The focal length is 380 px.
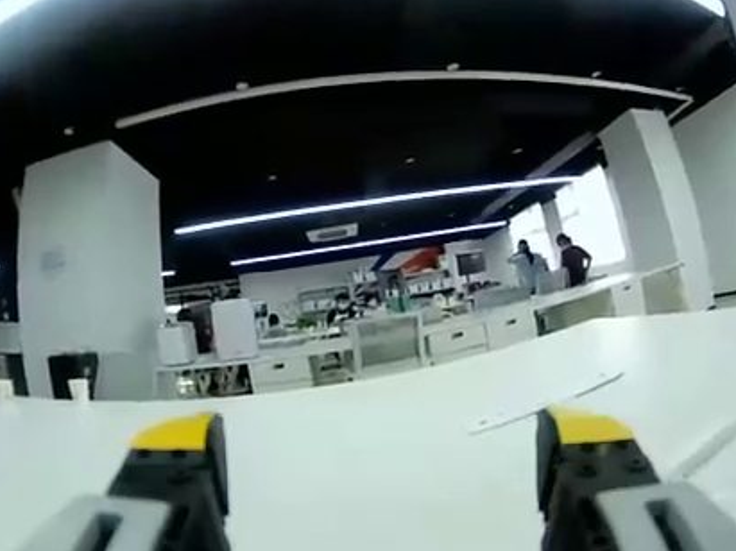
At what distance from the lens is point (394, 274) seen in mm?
5226

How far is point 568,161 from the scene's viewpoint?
15.894 ft

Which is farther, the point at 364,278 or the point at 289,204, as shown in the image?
the point at 364,278

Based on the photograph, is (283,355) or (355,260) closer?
(283,355)

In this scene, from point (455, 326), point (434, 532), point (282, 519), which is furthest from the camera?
point (455, 326)

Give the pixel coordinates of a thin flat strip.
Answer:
[548,399]

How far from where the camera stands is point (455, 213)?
522.2 cm

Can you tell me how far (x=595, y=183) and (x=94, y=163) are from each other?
21.049 feet

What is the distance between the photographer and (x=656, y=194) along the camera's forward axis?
10.865 feet

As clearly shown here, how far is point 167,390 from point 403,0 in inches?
124.33

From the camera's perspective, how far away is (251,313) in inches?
96.88

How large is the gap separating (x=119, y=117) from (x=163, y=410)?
2.561 meters

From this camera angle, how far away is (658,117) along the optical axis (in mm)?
3426

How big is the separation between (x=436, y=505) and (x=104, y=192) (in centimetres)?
308.2

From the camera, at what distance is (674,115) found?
3561 mm

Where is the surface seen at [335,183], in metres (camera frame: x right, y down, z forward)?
(-0.387, -1.092, 4.391)

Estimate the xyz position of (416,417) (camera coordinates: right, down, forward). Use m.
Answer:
(0.082, 0.247, 0.618)

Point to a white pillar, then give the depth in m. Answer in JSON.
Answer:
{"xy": [90, 271], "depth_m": 2.287}

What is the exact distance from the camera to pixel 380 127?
136.01 inches
